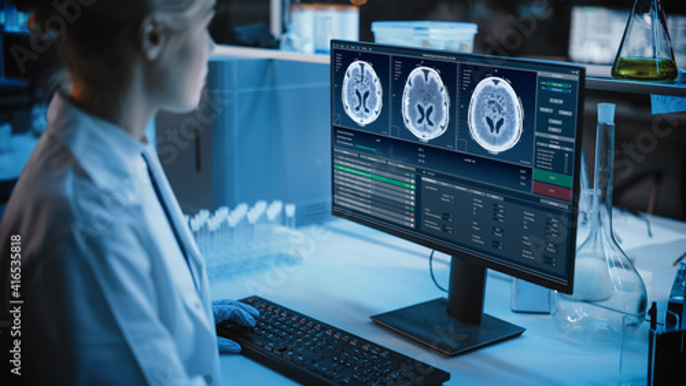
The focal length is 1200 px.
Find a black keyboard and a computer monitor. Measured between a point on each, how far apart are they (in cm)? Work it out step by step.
Black keyboard: at (321, 352), depth ≈ 175.5 cm
Computer monitor: at (460, 172), depth ≈ 184.9 cm
Difference across the image ≈ 34.0 cm
Depth difference = 184.9 − 175.5 = 9.4 cm
Distance = √(difference across the image² + depth difference²) = √(34.0² + 9.4²) = 35.3 cm
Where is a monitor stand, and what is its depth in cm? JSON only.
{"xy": [453, 316], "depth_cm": 193.3}
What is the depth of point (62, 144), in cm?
143.1
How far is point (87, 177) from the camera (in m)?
1.409
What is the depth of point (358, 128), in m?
2.019
